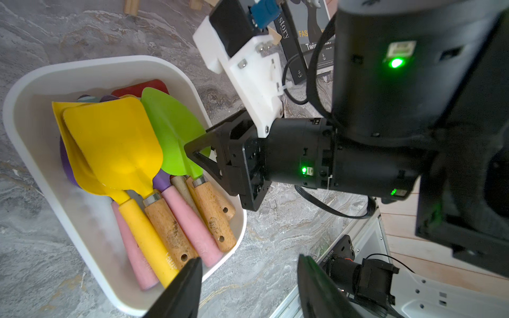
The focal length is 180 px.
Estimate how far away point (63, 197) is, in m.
0.159
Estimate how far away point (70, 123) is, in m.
0.154
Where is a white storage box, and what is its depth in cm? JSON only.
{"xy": [59, 82], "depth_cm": 15.6}
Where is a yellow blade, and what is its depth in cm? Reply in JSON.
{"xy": [110, 128], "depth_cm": 17.0}
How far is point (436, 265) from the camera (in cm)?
54.6
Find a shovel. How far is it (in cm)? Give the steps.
Position in the image: (177, 127)
Endpoints: (161, 92), (220, 249)
Span in the image = sqrt((220 - 161)^2 + (249 - 92)^2) = 168 px
True span: about 18.4 cm
Distance = focal length * true span / span in the image = 180 * 18.4 / 168 = 19.7 cm
